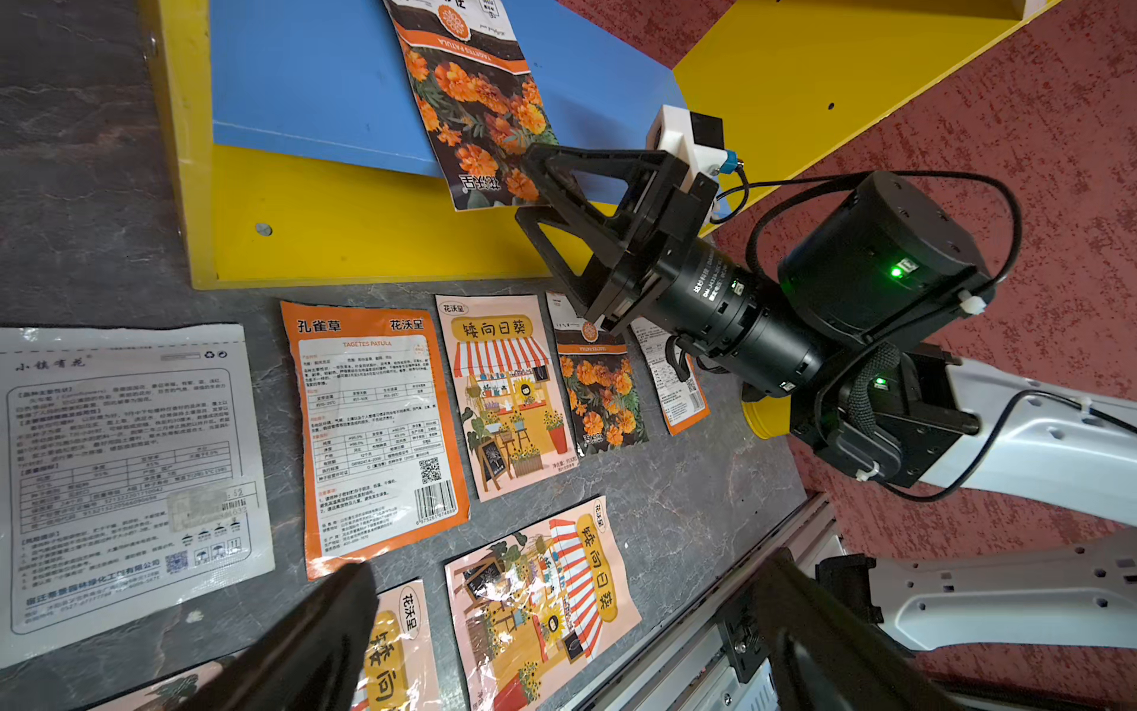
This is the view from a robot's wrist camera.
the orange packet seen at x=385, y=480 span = 6.6in
